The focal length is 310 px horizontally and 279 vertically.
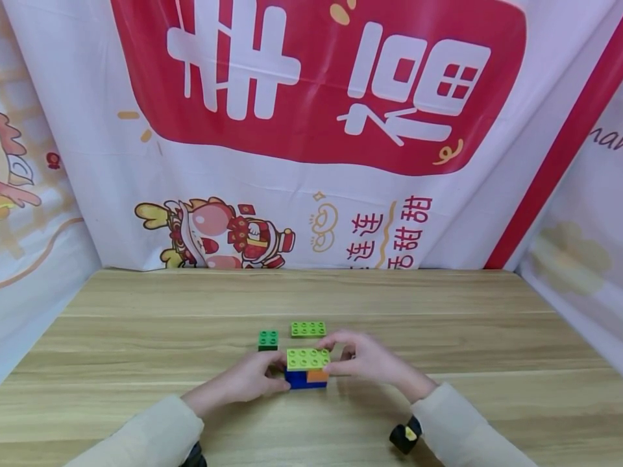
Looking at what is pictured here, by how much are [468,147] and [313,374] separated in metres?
0.540

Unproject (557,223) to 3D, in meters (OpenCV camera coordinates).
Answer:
(0.546, -0.025, 0.689)

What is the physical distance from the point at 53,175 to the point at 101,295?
0.899 ft

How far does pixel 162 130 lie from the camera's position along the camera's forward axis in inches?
21.91

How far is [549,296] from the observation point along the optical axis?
27.73 inches

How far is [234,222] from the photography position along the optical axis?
69.2 cm

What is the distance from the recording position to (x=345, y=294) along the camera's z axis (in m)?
0.685

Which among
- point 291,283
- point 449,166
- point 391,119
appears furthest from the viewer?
point 291,283

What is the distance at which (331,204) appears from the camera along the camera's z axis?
67.1 cm

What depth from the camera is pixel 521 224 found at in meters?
0.736

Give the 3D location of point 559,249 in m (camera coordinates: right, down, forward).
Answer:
(0.554, 0.041, 0.693)

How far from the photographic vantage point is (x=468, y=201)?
26.87 inches

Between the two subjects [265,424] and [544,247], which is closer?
[265,424]

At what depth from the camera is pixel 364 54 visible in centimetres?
51.0

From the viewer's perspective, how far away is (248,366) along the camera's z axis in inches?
16.87

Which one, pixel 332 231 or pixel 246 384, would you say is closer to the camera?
pixel 246 384

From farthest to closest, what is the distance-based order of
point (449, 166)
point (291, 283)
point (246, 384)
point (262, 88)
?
point (291, 283) > point (449, 166) > point (262, 88) > point (246, 384)

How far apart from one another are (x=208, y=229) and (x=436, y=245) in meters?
0.536

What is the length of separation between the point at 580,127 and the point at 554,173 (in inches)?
4.16

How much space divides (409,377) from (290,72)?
527mm

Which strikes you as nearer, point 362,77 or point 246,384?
point 246,384

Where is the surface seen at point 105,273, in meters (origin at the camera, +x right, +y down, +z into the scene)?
(-0.463, 0.101, 0.706)

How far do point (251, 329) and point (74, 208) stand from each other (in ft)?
1.469
